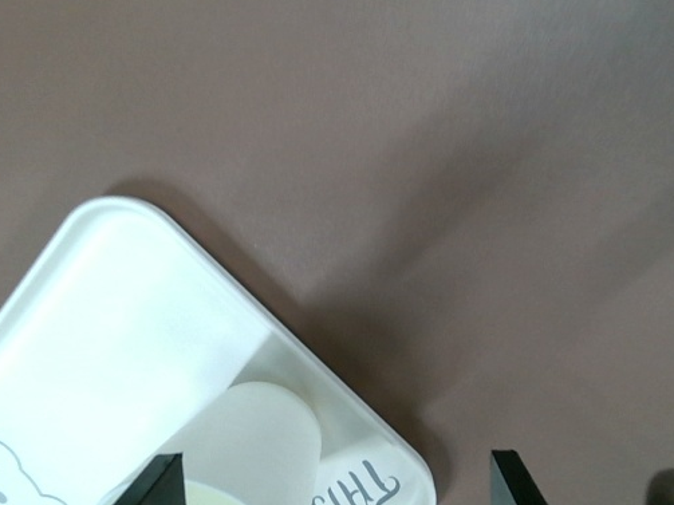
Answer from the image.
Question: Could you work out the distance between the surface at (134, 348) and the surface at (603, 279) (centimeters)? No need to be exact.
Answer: roughly 22 cm

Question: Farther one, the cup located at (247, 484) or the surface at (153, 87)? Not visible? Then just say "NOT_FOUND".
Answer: the surface at (153, 87)

